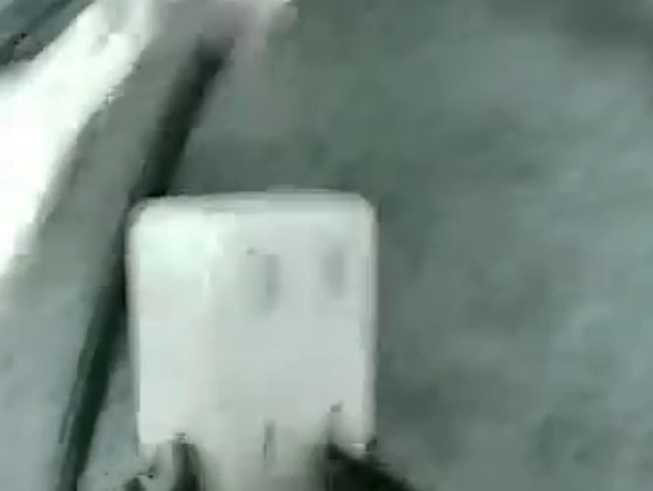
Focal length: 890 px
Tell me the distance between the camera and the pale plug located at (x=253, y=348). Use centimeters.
Somewhere near 11.4 cm.
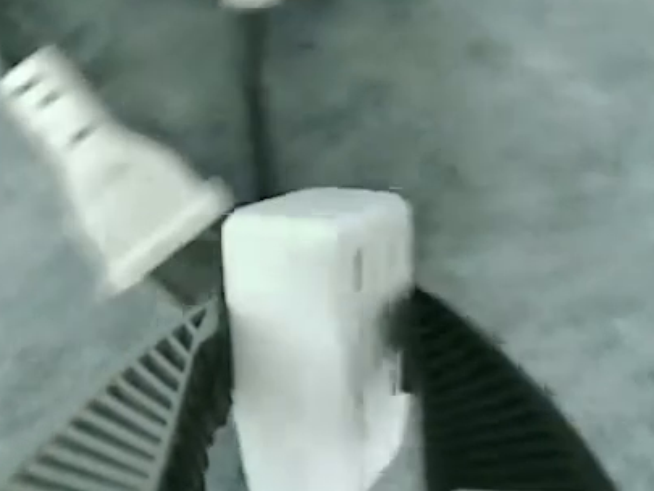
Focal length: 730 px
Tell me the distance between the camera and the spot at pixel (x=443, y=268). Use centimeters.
Somewhere near 13.6 cm.
